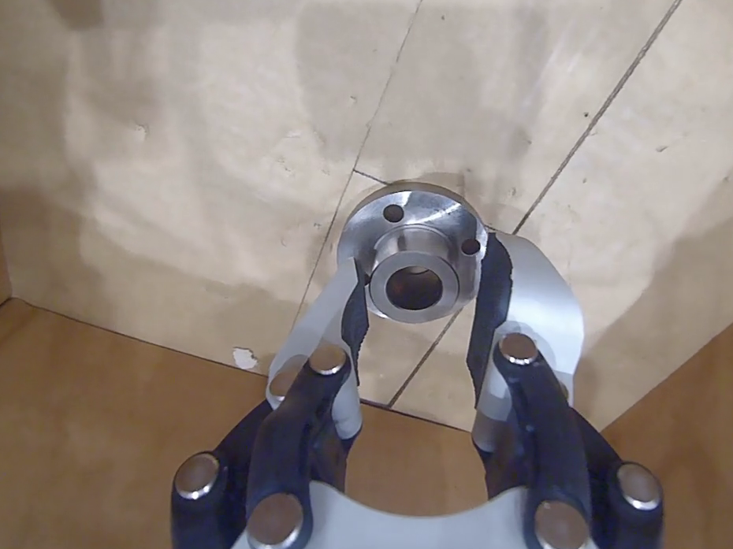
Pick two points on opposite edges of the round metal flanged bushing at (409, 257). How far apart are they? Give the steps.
Real span ≈ 4.6 cm
Opposite edges: (396, 319), (425, 183)
Span in pixels = √((425 - 396)² + (319 - 183)²) = 139 px
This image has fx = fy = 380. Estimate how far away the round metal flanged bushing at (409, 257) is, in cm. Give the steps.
Depth = focal length · real span / span in pixels = 380 · 4.6 / 139 = 12.6 cm
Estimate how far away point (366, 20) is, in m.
0.098
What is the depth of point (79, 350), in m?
0.147
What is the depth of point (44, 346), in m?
0.142
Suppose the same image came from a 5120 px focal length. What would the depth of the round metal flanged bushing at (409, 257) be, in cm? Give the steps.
Depth = focal length · real span / span in pixels = 5120 · 4.6 / 139 = 169.4 cm
